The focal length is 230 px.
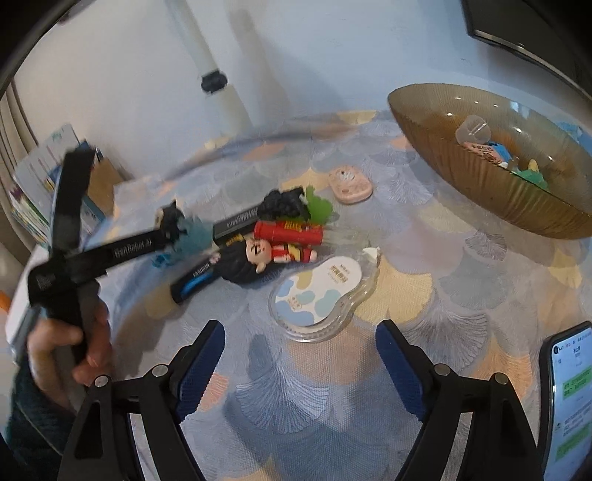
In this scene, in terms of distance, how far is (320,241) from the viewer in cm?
14.8

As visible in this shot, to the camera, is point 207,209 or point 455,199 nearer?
point 455,199

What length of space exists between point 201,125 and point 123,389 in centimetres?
42.3

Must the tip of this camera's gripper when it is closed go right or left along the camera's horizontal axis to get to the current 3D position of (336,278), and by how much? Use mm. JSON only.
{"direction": "right", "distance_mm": 22}

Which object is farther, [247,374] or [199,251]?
[199,251]

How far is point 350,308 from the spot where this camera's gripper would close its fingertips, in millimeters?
32

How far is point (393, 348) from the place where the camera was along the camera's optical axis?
87 millimetres

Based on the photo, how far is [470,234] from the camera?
0.451ft

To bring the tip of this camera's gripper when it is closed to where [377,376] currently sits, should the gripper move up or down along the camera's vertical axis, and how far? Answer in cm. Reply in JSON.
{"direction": "down", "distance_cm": 2.5}

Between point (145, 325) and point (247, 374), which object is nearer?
point (247, 374)

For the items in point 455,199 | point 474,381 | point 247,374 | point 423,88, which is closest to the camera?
point 474,381

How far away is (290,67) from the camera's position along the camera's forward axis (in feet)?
0.826

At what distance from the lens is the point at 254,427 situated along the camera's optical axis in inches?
4.13

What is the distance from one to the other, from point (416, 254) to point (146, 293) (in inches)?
9.75

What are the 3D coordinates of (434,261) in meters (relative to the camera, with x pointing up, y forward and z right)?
(0.000, 0.135, 0.092)

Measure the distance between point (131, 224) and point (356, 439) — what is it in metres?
0.415

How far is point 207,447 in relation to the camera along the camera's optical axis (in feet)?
0.327

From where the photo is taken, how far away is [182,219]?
0.197m

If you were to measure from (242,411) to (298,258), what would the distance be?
10.6cm

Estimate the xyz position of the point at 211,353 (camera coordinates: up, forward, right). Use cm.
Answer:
(-4.1, 9.1, -3.9)

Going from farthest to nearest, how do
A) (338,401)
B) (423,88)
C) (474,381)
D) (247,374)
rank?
(423,88), (247,374), (338,401), (474,381)

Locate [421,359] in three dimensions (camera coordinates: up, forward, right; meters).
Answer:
(-0.038, 0.074, 0.048)

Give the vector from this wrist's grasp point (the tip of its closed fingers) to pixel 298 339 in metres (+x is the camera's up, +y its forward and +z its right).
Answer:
(-0.011, 0.003, -0.001)

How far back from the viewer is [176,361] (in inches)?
2.89

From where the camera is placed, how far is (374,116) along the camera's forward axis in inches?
9.87

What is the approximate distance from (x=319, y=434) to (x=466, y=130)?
1.064ft

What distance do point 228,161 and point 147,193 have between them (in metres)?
0.204
